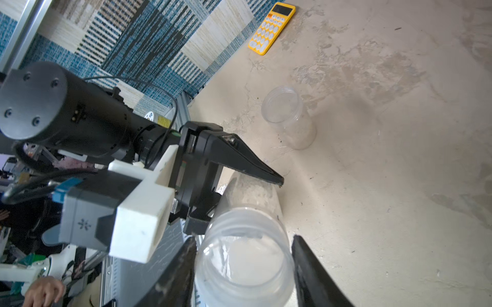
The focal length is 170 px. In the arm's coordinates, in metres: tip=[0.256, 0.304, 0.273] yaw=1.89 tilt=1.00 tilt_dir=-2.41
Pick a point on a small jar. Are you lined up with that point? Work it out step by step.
Small jar: pixel (284, 112)
Spot straight below the gripper: (244, 250)
Offset right in the picture ≈ -0.008 m (as if seen from straight overhead; perspective puts the point's pixel right of the landing spot)
Offset up in the picture ≈ 0.168 m
Picture right, in the arm's axes = (cos(yaw), sin(yaw)) = (cos(1.89), sin(1.89)) = (-0.314, 0.949)
Picture up, in the arm's axes = (-sin(yaw), cos(yaw)) = (-0.949, -0.314)
Move = offset right × picture right + offset up × picture up = -0.008 × (-0.314, 0.949) + 0.168 × (-0.949, -0.314) = (-0.157, -0.060) m
New position = tip + move = (0.256, 0.304) + (-0.157, -0.060) = (0.099, 0.244) m
Distance to move = √((-0.157)² + (-0.060)²) = 0.168 m
Lined up (within 0.02 m)? 0.168 ≥ 0.02, so no
